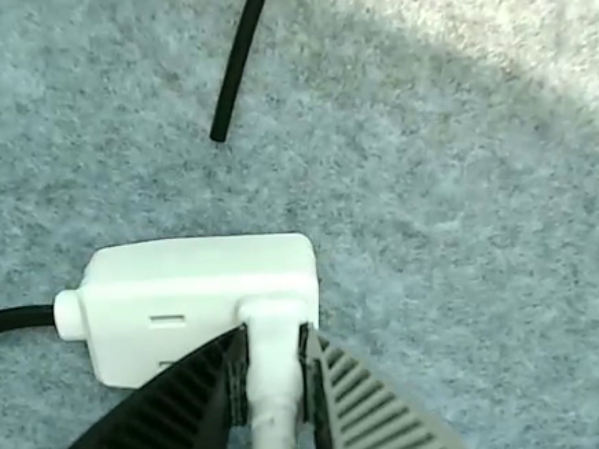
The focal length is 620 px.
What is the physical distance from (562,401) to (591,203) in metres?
0.050

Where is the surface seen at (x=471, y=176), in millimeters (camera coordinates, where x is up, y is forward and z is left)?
(10, 131, -36)

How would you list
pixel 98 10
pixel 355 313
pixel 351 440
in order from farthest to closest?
pixel 355 313 → pixel 98 10 → pixel 351 440

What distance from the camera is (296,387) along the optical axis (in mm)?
122

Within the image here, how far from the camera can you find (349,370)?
0.116m

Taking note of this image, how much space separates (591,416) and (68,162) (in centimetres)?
13.5

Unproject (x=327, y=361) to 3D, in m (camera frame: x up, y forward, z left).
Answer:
(-0.027, 0.119, -0.005)

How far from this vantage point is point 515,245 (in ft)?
0.448

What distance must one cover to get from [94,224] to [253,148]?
37mm

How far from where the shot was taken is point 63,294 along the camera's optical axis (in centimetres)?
12.9

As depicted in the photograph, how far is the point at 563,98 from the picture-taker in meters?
0.127

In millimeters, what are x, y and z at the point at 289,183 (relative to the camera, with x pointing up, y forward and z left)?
(9, 130, 2)

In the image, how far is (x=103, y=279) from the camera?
127 mm

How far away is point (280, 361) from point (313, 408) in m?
0.015

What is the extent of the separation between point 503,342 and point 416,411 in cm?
5.0

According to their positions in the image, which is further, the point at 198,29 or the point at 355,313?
the point at 355,313

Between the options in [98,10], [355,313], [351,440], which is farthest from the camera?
[355,313]

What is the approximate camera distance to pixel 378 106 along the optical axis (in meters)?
0.126

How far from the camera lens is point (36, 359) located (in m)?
0.140

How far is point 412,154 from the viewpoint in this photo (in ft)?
0.424

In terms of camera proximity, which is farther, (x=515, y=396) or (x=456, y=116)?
(x=515, y=396)

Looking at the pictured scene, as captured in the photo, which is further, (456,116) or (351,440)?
(456,116)

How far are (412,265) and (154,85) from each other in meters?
0.066
